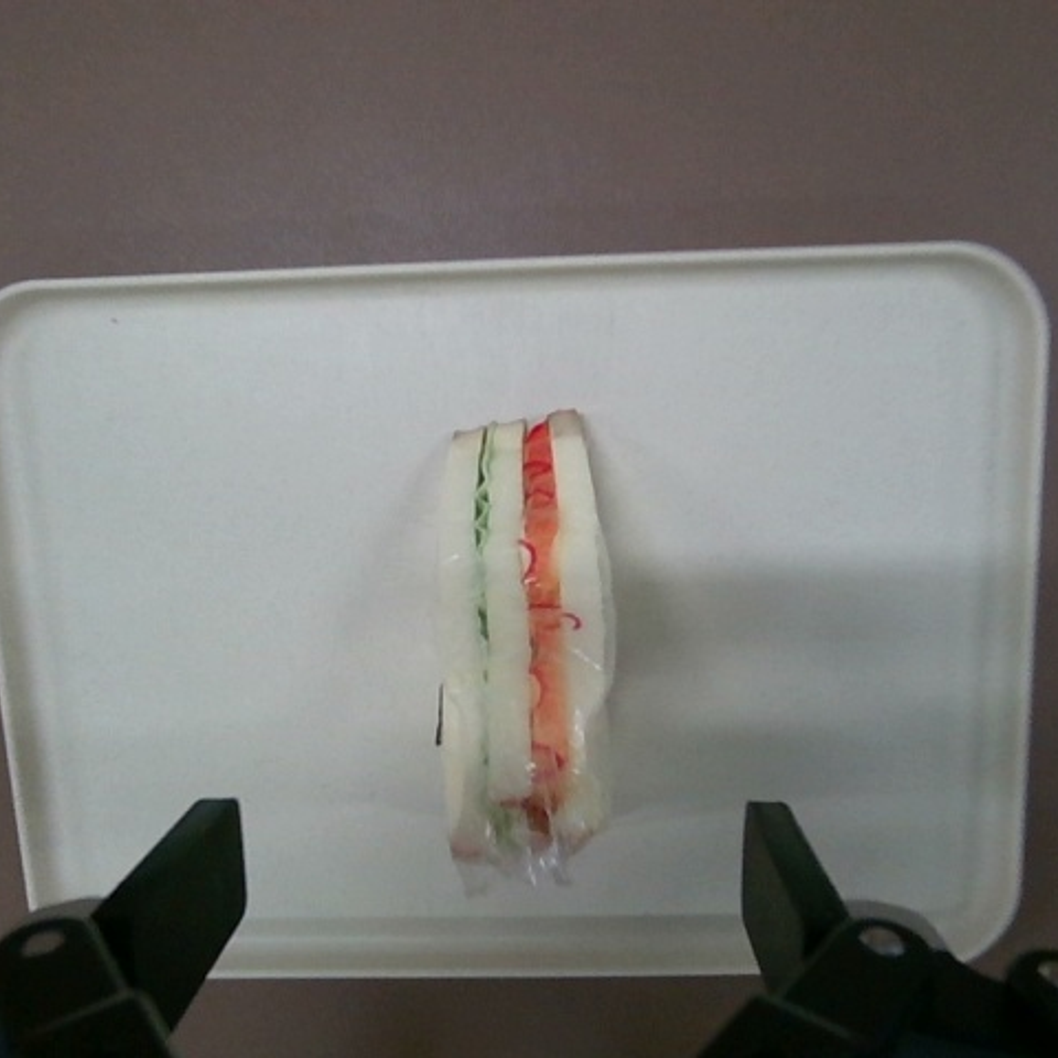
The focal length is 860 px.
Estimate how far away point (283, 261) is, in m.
0.304
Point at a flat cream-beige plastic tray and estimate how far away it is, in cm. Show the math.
Pixel: (184, 483)
Opposite edges: (498, 263), (528, 975)
Apparent span = sqrt((528 - 498)^2 + (975 - 263)^2) = 713 px
Physical span ≈ 27.2 cm
Depth = focal length * physical span / apparent span = 860 * 27.2 / 713 = 32.8 cm
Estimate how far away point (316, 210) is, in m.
0.301
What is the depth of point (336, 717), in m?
0.326
